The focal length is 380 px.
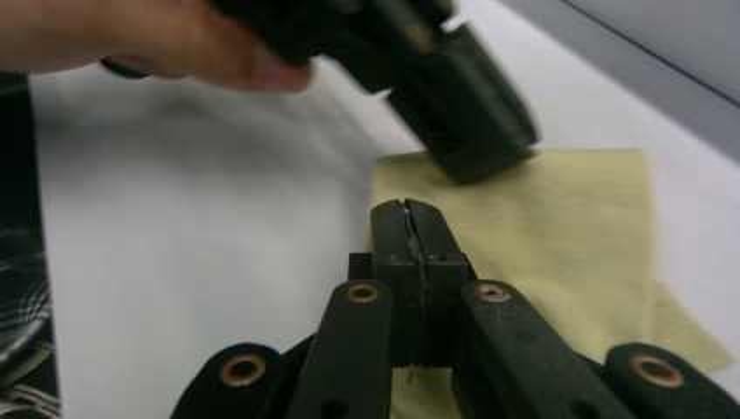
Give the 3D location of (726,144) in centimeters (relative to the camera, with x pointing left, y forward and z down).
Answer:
(-14.3, 15.1, -2.6)

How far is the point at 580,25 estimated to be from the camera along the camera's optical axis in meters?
0.20

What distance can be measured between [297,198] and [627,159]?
0.11m

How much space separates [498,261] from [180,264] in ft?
0.35

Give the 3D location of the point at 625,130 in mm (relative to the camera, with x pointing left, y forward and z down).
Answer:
(-107, 157, -33)

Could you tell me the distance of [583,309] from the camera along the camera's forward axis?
8.5 cm

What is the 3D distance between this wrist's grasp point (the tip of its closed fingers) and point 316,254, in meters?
0.04

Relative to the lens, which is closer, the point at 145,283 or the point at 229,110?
the point at 145,283

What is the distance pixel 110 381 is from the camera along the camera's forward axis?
114mm

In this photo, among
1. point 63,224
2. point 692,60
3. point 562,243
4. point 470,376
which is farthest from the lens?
point 692,60

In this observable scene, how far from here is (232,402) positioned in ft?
0.16

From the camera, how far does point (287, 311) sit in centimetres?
12.3

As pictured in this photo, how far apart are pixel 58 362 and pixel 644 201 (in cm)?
17.1

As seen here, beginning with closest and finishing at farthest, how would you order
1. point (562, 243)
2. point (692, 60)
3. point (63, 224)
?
1. point (562, 243)
2. point (63, 224)
3. point (692, 60)

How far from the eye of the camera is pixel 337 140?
0.531 ft

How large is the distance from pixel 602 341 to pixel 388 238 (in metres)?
0.05

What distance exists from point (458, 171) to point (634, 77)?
13.7 cm

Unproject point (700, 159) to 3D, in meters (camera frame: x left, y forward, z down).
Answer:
(-0.130, 0.147, -0.019)

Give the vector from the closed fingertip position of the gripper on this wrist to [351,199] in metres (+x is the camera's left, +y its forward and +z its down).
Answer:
(0.016, 0.033, -0.010)

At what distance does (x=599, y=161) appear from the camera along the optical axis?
0.300 ft

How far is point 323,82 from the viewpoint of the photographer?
18.2 cm

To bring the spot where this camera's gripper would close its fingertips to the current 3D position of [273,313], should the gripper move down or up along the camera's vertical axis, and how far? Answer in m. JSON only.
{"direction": "down", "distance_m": 0.027}

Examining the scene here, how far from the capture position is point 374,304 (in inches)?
2.48

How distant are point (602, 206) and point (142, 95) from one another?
0.20 metres

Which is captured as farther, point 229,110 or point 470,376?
point 229,110

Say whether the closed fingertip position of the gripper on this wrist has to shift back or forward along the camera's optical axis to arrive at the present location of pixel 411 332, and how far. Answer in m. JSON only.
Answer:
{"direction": "back", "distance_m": 0.039}
